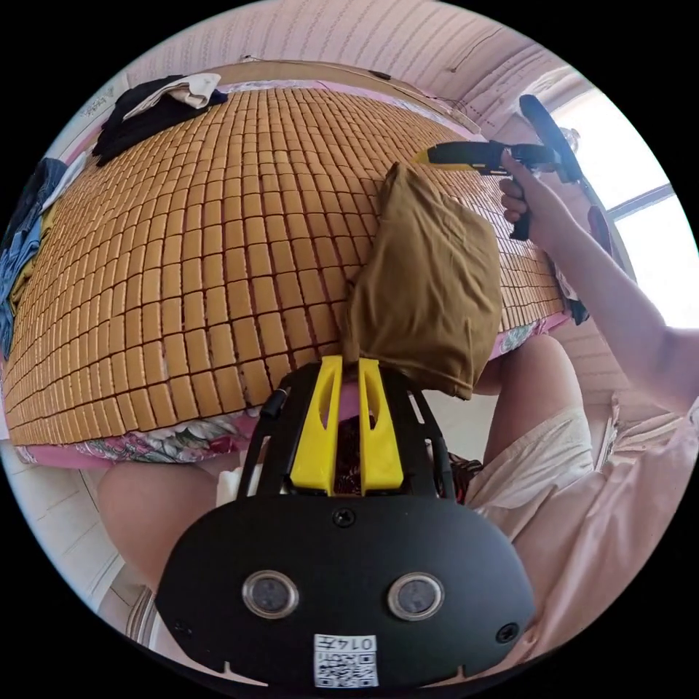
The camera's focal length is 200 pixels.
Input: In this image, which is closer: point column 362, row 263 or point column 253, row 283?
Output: point column 253, row 283
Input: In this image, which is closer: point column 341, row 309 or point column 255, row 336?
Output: point column 255, row 336
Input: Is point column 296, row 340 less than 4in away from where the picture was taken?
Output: no
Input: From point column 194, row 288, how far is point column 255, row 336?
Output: about 3.3in
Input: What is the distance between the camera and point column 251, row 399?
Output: about 6.5in
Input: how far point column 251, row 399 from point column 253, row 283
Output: about 4.3in
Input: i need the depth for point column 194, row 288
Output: about 6.2in
